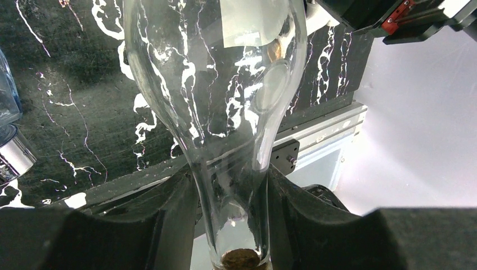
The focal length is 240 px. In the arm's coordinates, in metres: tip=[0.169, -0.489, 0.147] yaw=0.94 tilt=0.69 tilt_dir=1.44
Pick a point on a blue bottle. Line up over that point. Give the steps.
Blue bottle: at (17, 157)
Spot straight below the gripper: (156, 98)
Error right in the picture ≈ -0.104 m
Error up in the picture ≈ 0.010 m, after correcting for the viewing angle (in raw pixels, the point is below the landing spot)
Picture right, in the arm's axes = (cos(yaw), sin(yaw)) = (cos(0.94), sin(0.94)) = (0.590, 0.808)
Picture up, in the arm's axes = (-sin(yaw), cos(yaw)) = (-0.808, 0.590)
Move = error right × picture right + error up × picture up = -0.104 × (0.590, 0.808) + 0.010 × (-0.808, 0.590) = (-0.069, -0.078) m
Target = tip + move = (0.169, -0.489) + (-0.069, -0.078) = (0.100, -0.567) m
Distance to move = √((-0.069)² + (-0.078)²) = 0.104 m
Lined up before the move (within 0.02 m)? 0.104 ≥ 0.02, so no
